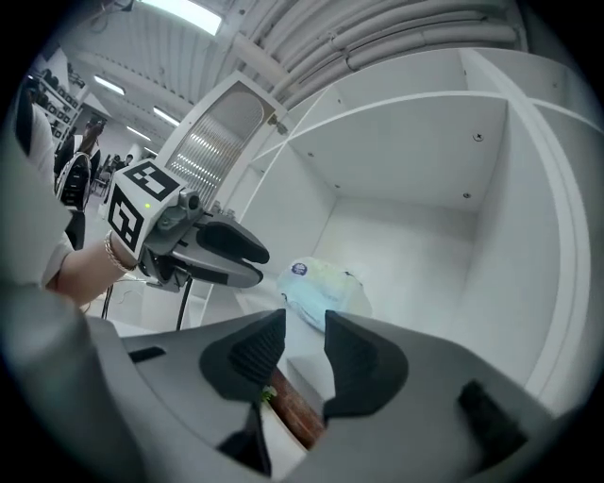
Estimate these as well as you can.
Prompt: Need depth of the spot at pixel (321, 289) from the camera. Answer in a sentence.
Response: It's 0.179 m away.

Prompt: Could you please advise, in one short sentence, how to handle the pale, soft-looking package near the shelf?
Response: Please grip it gently around its middle so that the soft wrapping is not crushed or torn.

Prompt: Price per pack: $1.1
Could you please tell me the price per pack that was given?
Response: $1.1 per pack

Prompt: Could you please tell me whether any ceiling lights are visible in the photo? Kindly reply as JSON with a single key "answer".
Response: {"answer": "yes"}

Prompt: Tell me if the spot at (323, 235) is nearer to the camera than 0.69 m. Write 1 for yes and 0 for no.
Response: 1

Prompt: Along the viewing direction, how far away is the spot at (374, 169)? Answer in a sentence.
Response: It's roughly 0.266 m from the lens.

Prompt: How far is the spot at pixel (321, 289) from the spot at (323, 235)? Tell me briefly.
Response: Just about 0.282 m.

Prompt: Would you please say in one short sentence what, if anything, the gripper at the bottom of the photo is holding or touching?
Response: The gripper's jaws appear to be open, with nothing clearly held between them.

